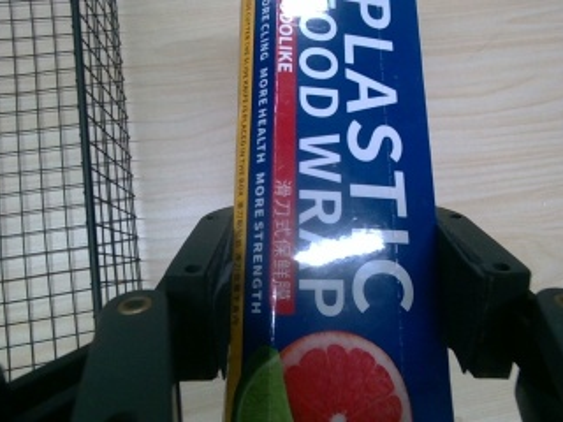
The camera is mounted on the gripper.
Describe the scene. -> A black gripper is positioned around a blue box of plastic food wrap, which has white lettering and a picture of cut citrus fruit. A black wire mesh basket stands at the left. The surface below is pale wood grain.
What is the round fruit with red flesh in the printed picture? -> A cut grapefruit.
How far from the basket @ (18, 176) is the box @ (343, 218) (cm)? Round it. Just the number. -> 24
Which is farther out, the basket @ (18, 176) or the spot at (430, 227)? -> basket @ (18, 176)
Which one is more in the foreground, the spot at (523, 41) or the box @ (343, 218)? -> box @ (343, 218)
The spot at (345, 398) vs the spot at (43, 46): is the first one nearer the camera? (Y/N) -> Y.
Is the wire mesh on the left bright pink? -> No, it's black.
